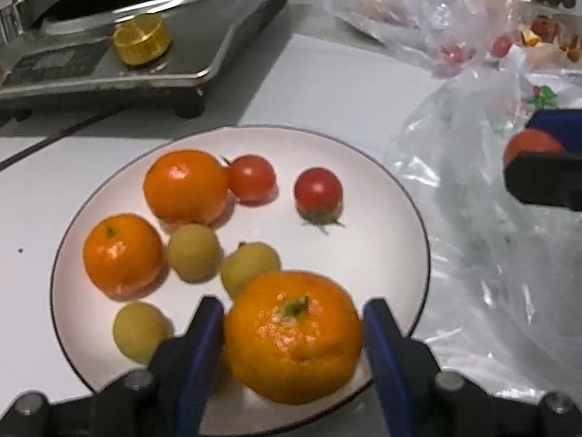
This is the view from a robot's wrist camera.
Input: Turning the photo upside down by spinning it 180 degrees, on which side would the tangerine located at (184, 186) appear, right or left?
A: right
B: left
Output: A: right
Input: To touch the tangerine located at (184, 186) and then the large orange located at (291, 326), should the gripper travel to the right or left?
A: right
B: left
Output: A: right
